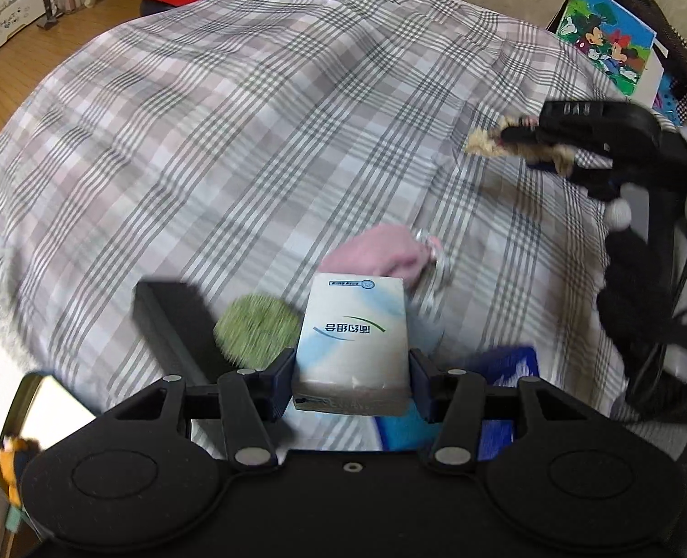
**How much distance separates the camera from the spot at (174, 442) in cm? A rough figure will do. Format: JSON**
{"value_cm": 6}

**What is the depth value of the spot at (466, 329) in cm? A rough figure will do. Format: JSON**
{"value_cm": 31}

**What margin of depth does the plaid bedsheet at (242, 153) have over the black box at (174, 317) in cm? A rough figure will do. Format: JSON**
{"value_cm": 12}

